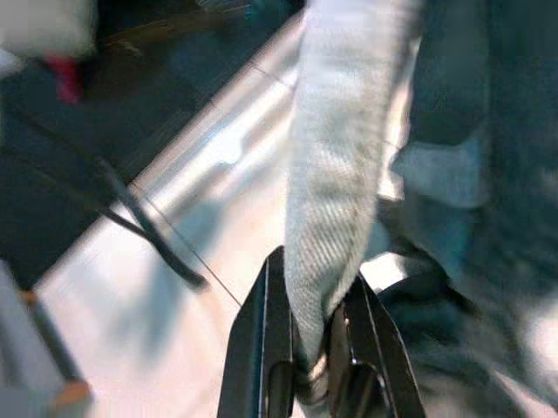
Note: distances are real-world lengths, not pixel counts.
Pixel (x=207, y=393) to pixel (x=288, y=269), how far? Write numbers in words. Eighty-seven centimetres
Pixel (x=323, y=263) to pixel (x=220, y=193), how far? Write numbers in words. Ninety-six centimetres
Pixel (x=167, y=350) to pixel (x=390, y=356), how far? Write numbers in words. Ninety-three centimetres
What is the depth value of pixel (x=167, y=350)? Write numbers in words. Eighty-eight centimetres
